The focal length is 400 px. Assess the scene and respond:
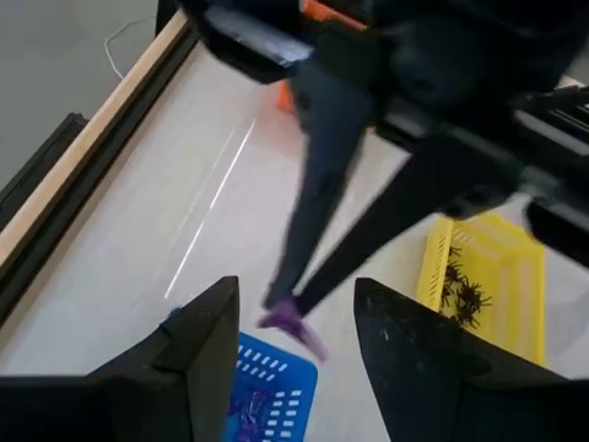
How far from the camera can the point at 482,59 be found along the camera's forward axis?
0.372 ft

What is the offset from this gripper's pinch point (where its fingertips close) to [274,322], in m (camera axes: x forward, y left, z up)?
(0.018, 0.008, -0.012)

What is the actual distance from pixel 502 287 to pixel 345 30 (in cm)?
40.8

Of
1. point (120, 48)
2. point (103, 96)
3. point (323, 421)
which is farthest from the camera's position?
point (120, 48)

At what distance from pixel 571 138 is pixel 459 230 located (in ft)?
1.27

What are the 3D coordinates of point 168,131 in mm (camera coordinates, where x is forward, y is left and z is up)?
(404, 131, 92)

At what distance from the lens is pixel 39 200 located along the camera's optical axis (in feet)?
1.02

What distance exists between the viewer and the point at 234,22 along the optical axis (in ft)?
0.49

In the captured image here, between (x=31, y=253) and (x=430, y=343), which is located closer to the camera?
(x=430, y=343)

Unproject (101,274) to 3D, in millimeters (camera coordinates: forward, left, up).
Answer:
(313, 159, -44)

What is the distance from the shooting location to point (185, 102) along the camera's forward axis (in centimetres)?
43.1

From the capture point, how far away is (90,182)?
1.096ft

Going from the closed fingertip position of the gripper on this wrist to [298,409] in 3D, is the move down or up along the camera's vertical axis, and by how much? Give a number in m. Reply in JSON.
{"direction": "down", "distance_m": 0.110}

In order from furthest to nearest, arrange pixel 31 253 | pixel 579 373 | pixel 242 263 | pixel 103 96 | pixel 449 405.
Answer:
pixel 103 96 → pixel 579 373 → pixel 242 263 → pixel 31 253 → pixel 449 405

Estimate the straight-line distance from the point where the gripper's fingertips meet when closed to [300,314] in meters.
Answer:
0.02

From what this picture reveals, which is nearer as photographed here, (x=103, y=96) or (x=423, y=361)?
(x=423, y=361)

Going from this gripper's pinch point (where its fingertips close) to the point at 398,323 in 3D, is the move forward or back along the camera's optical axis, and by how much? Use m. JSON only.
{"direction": "back", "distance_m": 0.029}

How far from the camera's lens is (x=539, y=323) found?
1.264 feet

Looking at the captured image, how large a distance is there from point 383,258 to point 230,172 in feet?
0.60

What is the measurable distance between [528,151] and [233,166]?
319 millimetres

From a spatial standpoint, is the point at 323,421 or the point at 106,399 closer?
the point at 106,399

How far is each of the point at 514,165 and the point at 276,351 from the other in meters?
0.21

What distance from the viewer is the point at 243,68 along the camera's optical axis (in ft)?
0.58

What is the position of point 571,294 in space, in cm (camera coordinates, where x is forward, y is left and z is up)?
(50.4, -33.3, -8.8)

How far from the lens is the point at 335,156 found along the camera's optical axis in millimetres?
127

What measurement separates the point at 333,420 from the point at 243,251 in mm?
164

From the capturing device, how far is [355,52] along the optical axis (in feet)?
0.40
